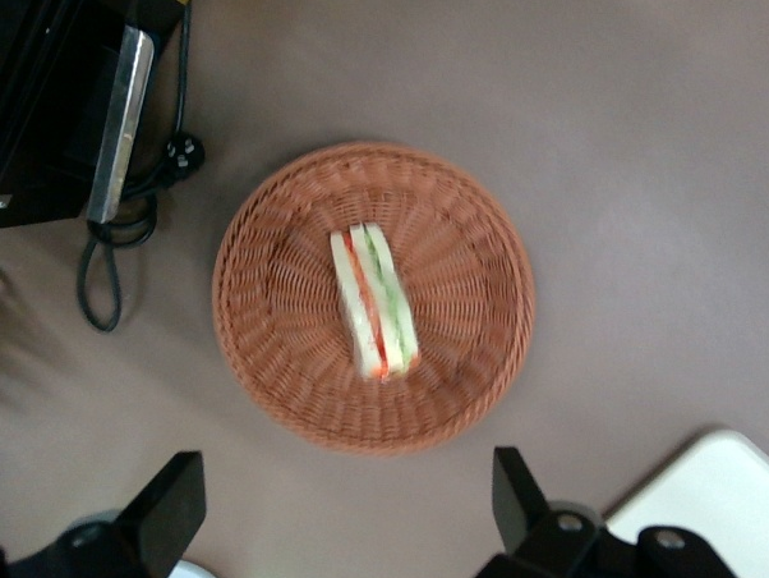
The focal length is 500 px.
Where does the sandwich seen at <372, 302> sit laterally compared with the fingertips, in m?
It comes to 0.020m left.

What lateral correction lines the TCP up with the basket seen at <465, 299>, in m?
My estimate is 0.066m right.

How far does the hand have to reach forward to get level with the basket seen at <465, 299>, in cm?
32.5cm forward.

